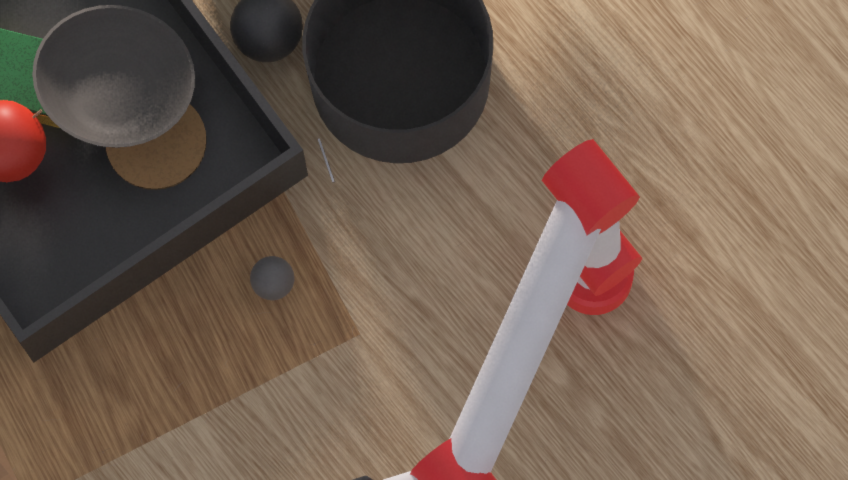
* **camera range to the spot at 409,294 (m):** 2.4
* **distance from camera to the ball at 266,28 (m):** 2.4
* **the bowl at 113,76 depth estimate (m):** 2.4
